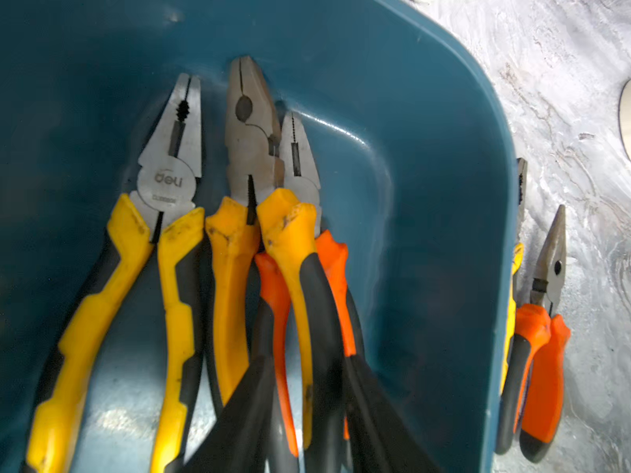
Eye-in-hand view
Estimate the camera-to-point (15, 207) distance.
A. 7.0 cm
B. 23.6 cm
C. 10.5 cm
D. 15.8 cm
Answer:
A
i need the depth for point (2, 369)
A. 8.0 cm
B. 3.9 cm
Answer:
A
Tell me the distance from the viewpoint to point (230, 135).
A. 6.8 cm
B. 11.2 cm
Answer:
B
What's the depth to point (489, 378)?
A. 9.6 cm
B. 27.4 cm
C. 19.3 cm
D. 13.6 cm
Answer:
A
